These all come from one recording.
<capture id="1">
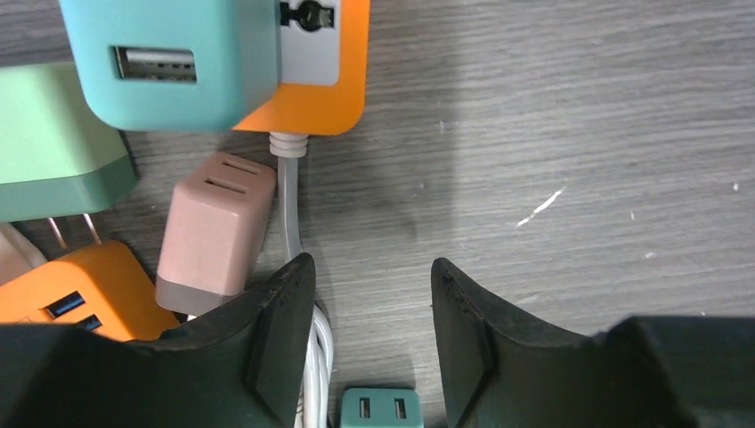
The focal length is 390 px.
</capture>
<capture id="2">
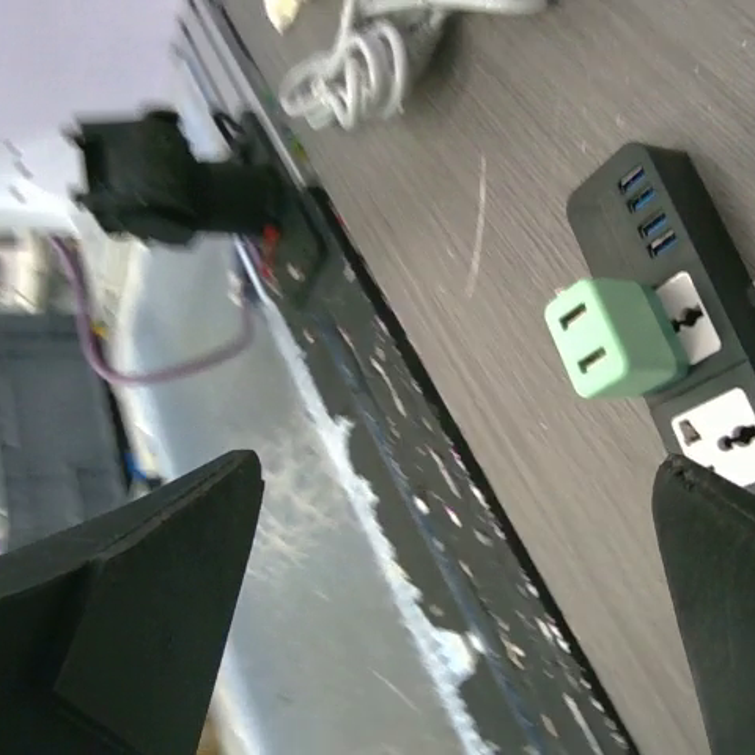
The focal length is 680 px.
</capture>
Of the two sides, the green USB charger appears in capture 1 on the left.
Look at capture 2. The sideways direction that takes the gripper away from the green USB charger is left.
